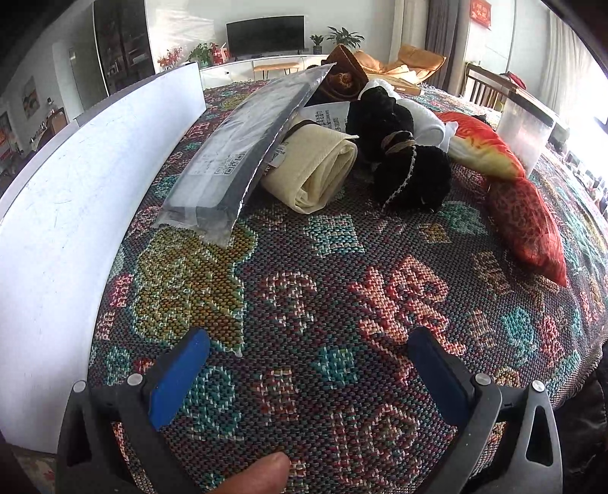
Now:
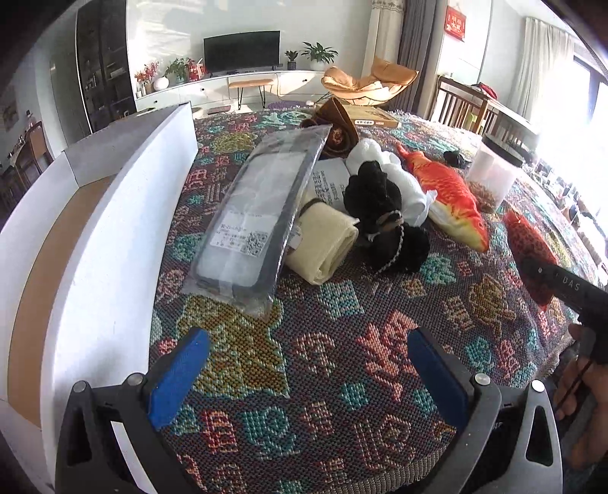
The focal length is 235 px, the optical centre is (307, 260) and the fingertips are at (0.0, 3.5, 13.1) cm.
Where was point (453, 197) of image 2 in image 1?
[471, 130]
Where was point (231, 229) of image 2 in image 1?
[211, 156]
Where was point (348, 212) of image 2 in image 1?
[346, 133]
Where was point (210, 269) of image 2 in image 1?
[181, 196]
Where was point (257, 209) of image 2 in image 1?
[241, 134]
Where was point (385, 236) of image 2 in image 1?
[393, 159]
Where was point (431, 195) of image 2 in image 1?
[451, 127]
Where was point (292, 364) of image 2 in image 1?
[253, 310]
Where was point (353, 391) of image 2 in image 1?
[336, 360]
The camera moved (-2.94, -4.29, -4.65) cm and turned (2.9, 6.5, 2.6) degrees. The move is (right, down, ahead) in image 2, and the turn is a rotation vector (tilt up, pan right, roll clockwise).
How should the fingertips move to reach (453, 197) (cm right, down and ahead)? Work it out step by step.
In image 1: (471, 130)
Lens distortion: too large to triangulate
Depth by eye ≈ 24.6 cm
Right of the camera ≈ 18.3 cm
Down from the camera ≈ -8.0 cm
From the fingertips = (right, down, depth) − fingertips = (18.3, -8.0, 24.6) − (0.0, 3.5, 13.1) = (18.3, -11.5, 11.5) cm
Would the fingertips close on that exact spot? no
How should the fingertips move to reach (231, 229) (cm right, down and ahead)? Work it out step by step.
In image 1: (211, 156)
Lens distortion: too large to triangulate
Depth by eye ≈ 20.2 cm
Right of the camera ≈ -6.9 cm
Down from the camera ≈ -2.8 cm
From the fingertips = (right, down, depth) − fingertips = (-6.9, -2.8, 20.2) − (0.0, 3.5, 13.1) = (-6.9, -6.3, 7.1) cm
Would the fingertips close on that exact spot? no
